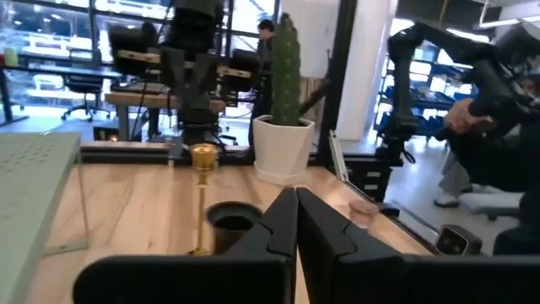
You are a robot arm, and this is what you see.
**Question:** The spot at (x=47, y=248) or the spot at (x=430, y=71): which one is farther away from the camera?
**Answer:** the spot at (x=430, y=71)

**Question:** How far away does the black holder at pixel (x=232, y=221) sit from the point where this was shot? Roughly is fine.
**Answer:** 6 inches

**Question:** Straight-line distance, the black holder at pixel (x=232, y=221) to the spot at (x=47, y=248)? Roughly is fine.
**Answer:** 14 inches

